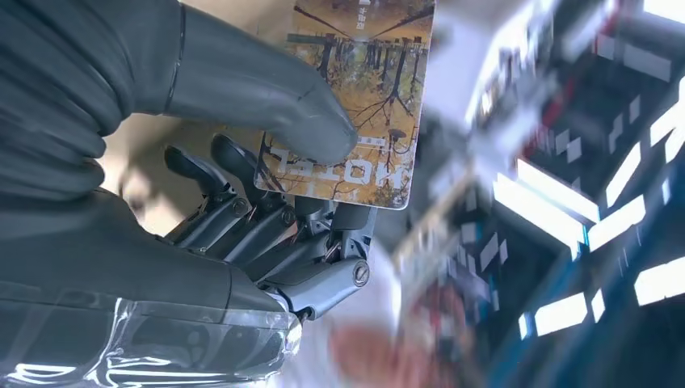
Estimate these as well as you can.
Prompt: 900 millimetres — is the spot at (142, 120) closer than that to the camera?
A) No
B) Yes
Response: B)

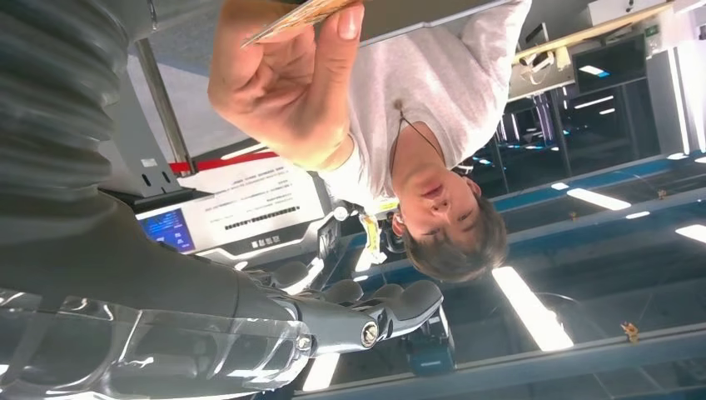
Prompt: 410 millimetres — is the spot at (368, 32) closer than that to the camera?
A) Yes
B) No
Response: A)

